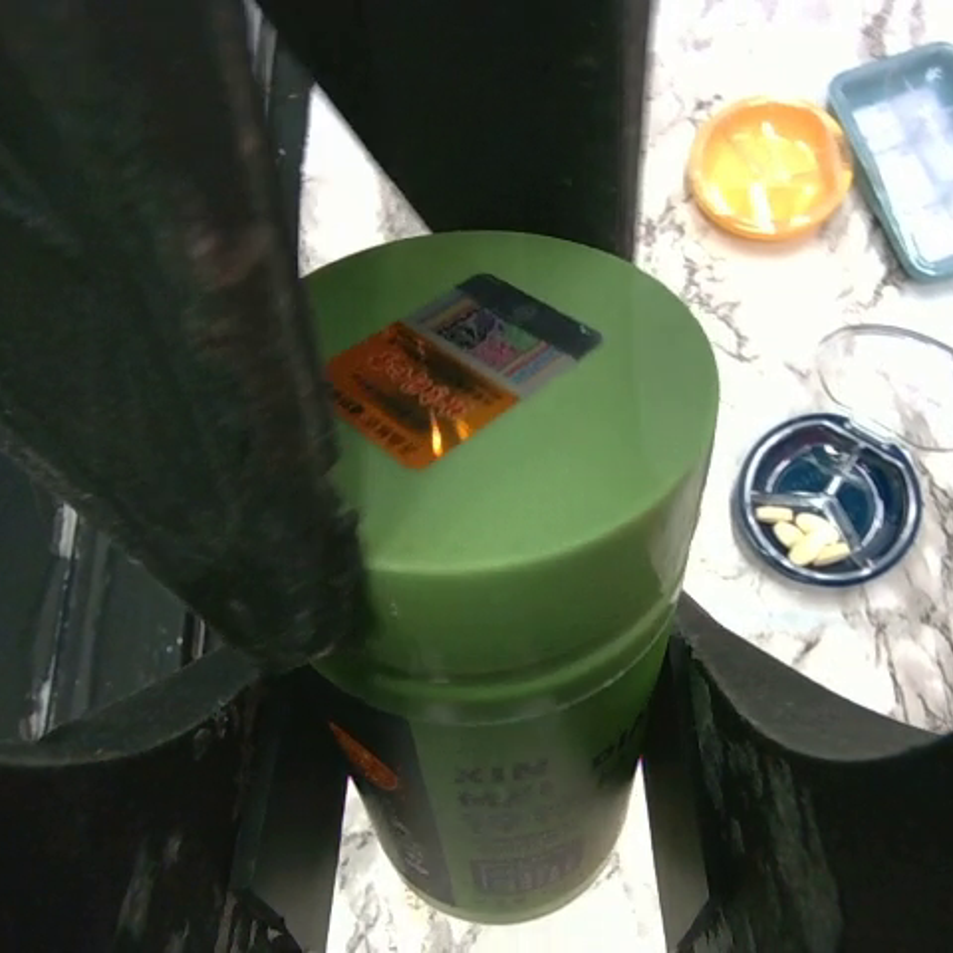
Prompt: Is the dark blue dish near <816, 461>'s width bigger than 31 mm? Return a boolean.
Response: True

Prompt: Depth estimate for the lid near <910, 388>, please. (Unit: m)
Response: 0.348 m from the camera.

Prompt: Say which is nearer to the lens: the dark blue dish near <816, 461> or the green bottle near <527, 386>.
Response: The green bottle, by the look of it.

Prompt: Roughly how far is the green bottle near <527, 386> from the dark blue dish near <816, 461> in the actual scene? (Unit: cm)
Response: Around 28.8 cm.

